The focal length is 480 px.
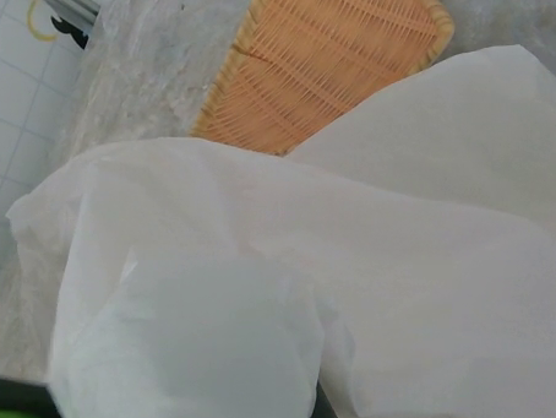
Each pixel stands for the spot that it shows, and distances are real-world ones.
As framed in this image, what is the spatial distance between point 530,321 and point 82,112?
654 mm

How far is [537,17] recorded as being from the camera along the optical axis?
1.014ft

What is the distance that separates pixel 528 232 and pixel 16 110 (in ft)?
2.53

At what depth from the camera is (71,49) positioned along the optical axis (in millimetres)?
814

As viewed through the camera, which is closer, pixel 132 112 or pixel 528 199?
pixel 528 199

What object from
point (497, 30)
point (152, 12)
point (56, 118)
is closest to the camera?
point (497, 30)

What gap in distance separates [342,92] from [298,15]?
0.11m

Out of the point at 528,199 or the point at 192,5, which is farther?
the point at 192,5

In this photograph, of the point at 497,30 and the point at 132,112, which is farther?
the point at 132,112

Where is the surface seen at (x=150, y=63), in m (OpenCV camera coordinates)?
(-0.168, -0.191, 0.613)

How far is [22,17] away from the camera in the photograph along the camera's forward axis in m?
0.75

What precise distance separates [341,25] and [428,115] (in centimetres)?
19.8

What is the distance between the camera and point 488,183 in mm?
233

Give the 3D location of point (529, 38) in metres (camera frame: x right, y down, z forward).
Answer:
(0.163, -0.110, 0.309)

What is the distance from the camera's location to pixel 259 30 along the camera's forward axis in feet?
1.46

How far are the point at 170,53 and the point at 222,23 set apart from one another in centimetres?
8.8

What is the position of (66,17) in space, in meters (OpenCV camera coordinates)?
(-0.367, -0.331, 0.797)

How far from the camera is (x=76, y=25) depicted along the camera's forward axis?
2.660 ft

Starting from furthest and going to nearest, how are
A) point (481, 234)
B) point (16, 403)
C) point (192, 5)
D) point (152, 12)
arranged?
1. point (152, 12)
2. point (192, 5)
3. point (481, 234)
4. point (16, 403)

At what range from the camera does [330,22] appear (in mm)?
412

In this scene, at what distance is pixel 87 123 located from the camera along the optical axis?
2.201 feet

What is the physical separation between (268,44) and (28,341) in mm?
452

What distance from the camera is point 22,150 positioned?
0.76 meters
